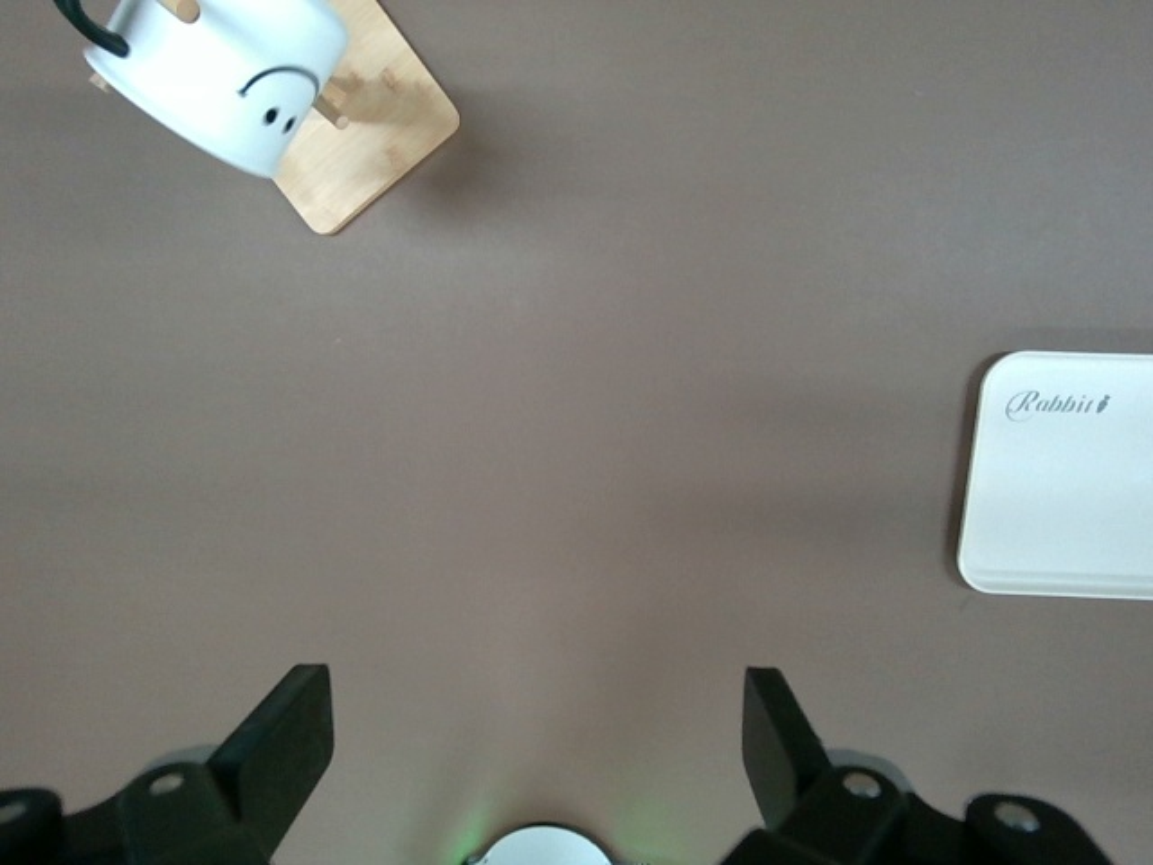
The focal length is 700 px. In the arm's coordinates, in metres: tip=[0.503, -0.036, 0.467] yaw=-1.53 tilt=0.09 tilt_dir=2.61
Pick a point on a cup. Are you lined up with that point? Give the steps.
Cup: pixel (227, 81)
Going straight down, the gripper lands at: (595, 424)
Offset right in the image ≈ -0.155 m
Offset up in the image ≈ 0.200 m
Image right, in the arm's axes = (cos(yaw), sin(yaw)) = (cos(-1.53), sin(-1.53)) = (0.041, -0.999)
Image up, in the arm's axes = (-sin(yaw), cos(yaw)) = (0.999, 0.041)
Move = offset right × image right + offset up × image up = -0.155 × (0.041, -0.999) + 0.200 × (0.999, 0.041) = (0.193, 0.163) m
Target = tip + move = (0.503, -0.036) + (0.193, 0.163) = (0.696, 0.127) m
Distance to move = √(0.193² + 0.163²) = 0.253 m
Lined up (within 0.02 m)? 0.253 ≥ 0.02, so no
